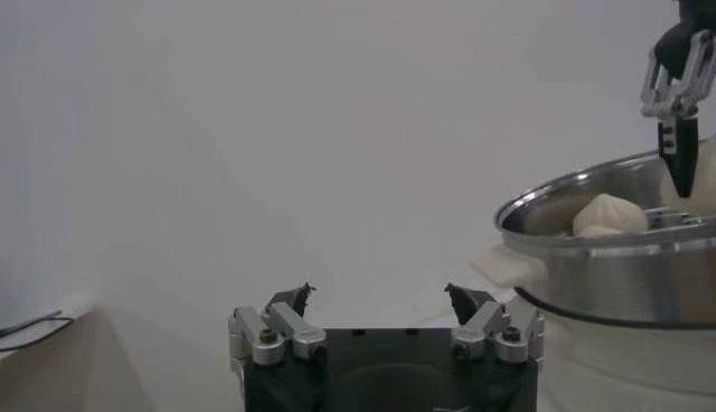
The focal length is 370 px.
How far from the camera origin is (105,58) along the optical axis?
0.605 m

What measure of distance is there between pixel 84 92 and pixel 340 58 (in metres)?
0.434

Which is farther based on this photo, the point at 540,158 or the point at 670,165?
the point at 540,158

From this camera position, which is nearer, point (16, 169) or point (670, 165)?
point (670, 165)

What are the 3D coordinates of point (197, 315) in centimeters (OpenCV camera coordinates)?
(-30.5, 20.2, 68.9)

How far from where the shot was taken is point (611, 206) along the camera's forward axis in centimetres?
41.1

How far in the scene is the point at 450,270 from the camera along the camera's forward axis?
2.384 ft

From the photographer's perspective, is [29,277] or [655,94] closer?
[655,94]

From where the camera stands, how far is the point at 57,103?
0.607 meters

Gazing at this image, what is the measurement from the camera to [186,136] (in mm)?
637

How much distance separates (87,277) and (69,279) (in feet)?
0.099

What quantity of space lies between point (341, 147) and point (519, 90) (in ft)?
1.147

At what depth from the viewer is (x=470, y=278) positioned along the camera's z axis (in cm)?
73.4

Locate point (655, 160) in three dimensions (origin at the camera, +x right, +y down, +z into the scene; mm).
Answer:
(352, -56, 434)

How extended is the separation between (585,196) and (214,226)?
58.8cm

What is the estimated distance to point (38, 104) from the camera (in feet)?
1.984

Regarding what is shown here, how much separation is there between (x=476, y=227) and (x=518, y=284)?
407 mm

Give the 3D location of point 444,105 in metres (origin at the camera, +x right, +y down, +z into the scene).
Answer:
(0.156, -0.187, 0.676)

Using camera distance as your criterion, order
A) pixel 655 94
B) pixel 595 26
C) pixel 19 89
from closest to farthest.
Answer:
1. pixel 655 94
2. pixel 19 89
3. pixel 595 26

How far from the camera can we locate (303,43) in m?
0.634

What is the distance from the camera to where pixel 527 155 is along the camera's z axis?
70.5cm

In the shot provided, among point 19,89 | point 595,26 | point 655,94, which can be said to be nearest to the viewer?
point 655,94

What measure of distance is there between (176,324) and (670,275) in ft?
2.395
